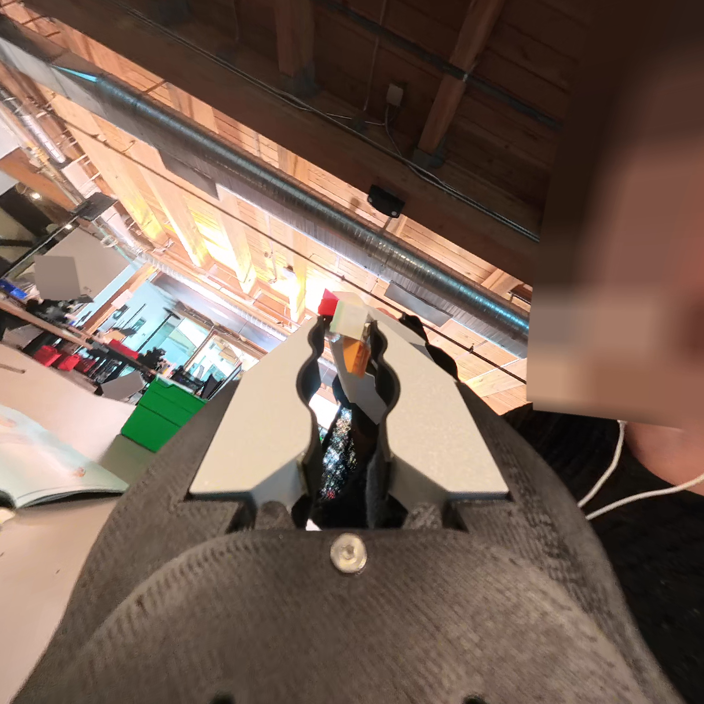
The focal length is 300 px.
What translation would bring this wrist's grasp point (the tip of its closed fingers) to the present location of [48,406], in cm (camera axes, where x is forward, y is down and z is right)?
(24.3, 8.8, -40.6)

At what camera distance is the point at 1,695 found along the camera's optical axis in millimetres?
100

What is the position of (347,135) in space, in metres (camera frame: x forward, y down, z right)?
(2.425, -1.781, -0.041)

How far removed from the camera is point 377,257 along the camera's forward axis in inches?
106.51

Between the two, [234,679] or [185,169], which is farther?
[185,169]

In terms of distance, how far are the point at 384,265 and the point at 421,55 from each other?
1.376 meters

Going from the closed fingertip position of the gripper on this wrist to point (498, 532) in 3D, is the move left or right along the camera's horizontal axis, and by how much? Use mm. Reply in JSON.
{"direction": "right", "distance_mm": 28}

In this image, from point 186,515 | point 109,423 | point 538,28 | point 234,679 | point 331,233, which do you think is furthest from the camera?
point 331,233

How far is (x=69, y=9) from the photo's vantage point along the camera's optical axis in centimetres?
243.9

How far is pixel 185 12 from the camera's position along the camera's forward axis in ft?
8.287

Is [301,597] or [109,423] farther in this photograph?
[109,423]

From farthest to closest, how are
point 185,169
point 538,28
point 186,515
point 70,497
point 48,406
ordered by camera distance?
1. point 185,169
2. point 538,28
3. point 48,406
4. point 70,497
5. point 186,515

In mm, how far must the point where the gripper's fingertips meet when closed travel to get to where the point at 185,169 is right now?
3812

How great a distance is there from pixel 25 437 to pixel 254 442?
322 mm

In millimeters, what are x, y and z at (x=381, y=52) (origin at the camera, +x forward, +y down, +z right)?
(2157, -2183, 218)

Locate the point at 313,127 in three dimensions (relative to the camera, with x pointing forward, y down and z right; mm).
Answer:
(2389, -1816, -313)

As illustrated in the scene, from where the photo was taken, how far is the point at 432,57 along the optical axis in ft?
5.590

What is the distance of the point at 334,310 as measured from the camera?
5.72 inches

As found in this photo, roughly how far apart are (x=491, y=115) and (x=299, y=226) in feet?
5.807

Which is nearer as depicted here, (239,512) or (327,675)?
(327,675)

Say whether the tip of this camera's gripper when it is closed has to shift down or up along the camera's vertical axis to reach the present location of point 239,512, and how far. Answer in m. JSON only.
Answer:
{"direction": "down", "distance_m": 0.048}

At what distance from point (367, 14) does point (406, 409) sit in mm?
3022

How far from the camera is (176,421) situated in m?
0.473

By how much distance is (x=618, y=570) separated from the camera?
0.157 metres

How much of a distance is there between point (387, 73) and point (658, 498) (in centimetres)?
301.8

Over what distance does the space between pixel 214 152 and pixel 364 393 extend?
10.922 feet

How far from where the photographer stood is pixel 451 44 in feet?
6.371
